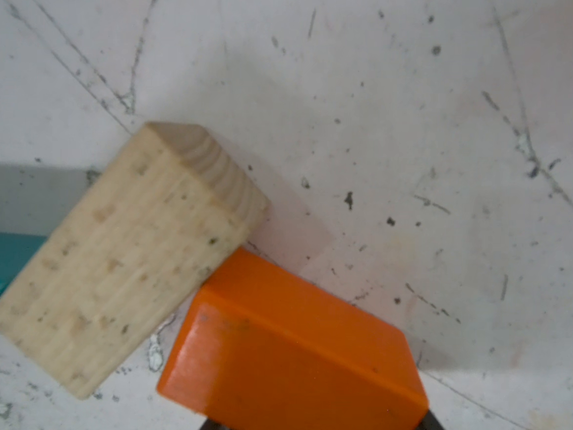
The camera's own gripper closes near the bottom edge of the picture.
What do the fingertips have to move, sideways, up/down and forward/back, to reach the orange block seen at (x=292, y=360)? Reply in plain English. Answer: 0.01 m left, 0.03 m up and 0.01 m back from the fingertips.
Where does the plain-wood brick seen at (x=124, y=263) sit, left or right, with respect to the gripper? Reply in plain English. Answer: Left, no doubt.
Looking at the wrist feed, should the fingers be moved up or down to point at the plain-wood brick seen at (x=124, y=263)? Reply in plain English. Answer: I'd say up.
